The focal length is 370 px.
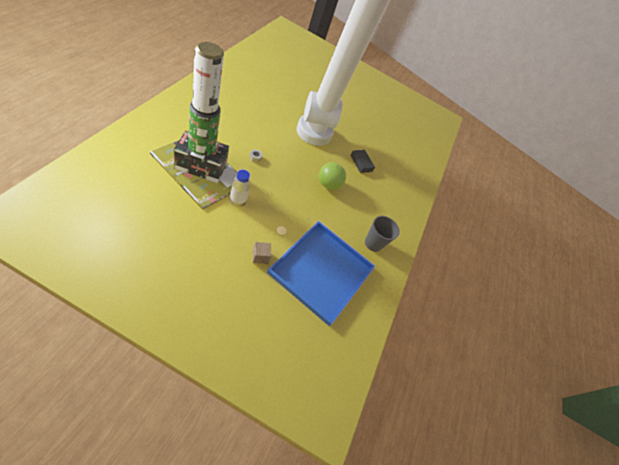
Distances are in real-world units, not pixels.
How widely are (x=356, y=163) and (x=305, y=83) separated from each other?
397 millimetres

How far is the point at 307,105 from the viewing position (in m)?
1.090

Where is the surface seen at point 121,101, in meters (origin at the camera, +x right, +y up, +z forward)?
(-1.045, 0.726, 2.027)

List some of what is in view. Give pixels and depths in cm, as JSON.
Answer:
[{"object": "bottle", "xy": [240, 189], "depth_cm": 86.7}, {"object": "box", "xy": [362, 161], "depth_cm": 112.3}, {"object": "tray", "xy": [321, 272], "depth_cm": 88.6}]

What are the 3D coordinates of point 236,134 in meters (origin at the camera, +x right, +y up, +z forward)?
(-0.211, 0.285, 1.065)

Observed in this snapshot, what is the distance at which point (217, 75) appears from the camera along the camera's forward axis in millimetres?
717

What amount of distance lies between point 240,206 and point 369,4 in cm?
53.4

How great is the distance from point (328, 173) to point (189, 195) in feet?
1.197

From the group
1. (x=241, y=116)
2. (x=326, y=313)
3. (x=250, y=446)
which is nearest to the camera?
(x=326, y=313)

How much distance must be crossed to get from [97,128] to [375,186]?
1.547 metres

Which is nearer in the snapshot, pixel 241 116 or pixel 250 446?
pixel 241 116

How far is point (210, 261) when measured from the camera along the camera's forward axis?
0.821m

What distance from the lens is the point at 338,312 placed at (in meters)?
0.824

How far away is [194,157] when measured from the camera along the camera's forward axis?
874 millimetres

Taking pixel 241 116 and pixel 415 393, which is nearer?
pixel 241 116

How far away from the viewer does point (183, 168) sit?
0.913 m

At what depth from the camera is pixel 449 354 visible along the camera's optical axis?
174.9cm

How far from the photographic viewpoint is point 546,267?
7.509 feet
